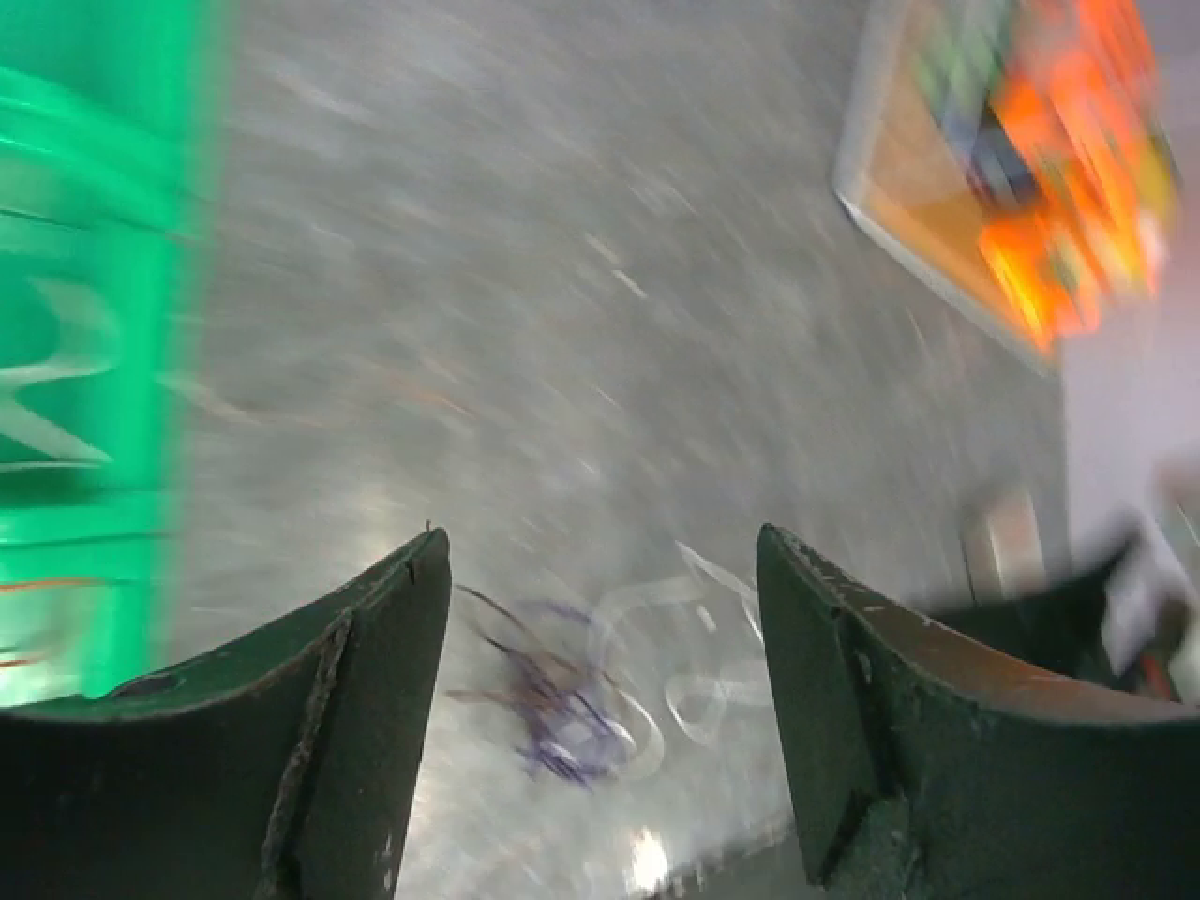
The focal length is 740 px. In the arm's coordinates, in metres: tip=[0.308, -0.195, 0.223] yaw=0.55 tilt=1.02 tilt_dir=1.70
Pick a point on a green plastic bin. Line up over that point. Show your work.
Green plastic bin: at (105, 83)
Spot straight below the gripper: (340, 508)
Gap right in the picture ≈ -0.088 m
Gap up in the picture ≈ 0.145 m
Picture right, in the arm's axes = (cos(yaw), sin(yaw)) = (cos(0.55), sin(0.55)) = (0.853, 0.523)
Picture up, in the arm's axes = (-sin(yaw), cos(yaw)) = (-0.523, 0.853)
Move = gap right * picture right + gap up * picture up = -0.088 * (0.853, 0.523) + 0.145 * (-0.523, 0.853) = (-0.151, 0.078) m
Goal = tip + move = (0.308, -0.195) + (-0.151, 0.078) = (0.157, -0.117) m
Length of the move = sqrt((-0.151)^2 + 0.078^2) = 0.170 m
Already lined up (within 0.02 m)? 0.170 >= 0.02, so no
